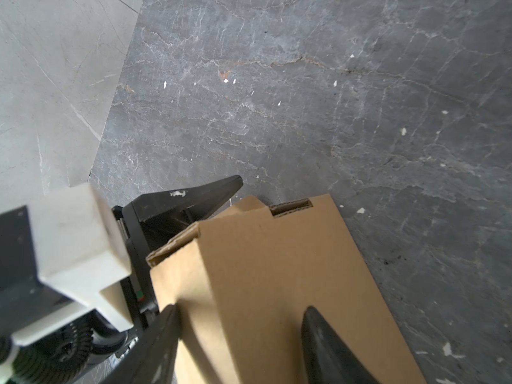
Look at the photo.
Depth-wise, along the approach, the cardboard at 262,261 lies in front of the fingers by 0.013m.
